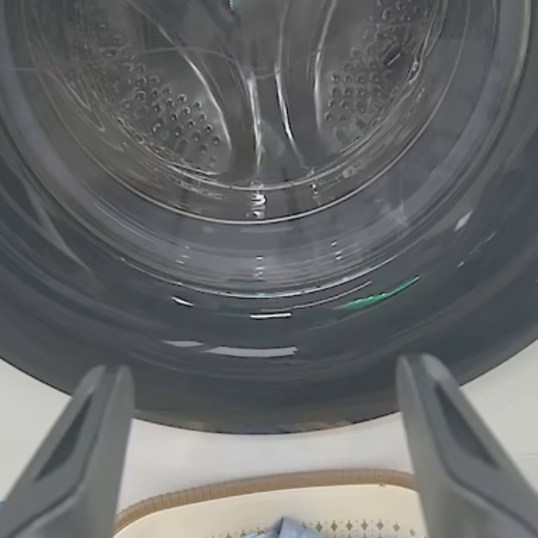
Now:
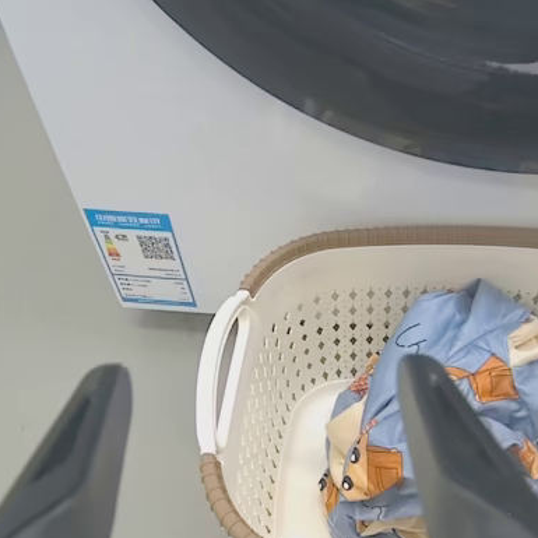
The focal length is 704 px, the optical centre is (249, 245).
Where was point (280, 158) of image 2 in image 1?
hidden
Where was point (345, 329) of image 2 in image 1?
out of view
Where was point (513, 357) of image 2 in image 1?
out of view
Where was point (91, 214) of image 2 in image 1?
out of view
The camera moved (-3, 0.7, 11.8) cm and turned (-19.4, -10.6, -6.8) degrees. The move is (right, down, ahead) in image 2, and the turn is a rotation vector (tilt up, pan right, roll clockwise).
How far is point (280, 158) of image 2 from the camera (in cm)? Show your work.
Match in image 1: hidden, so can't triangulate
Depth by eye ~ 43.0 cm
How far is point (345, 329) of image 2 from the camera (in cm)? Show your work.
Match in image 1: out of view, so can't triangulate
Depth by eye ~ 49.1 cm
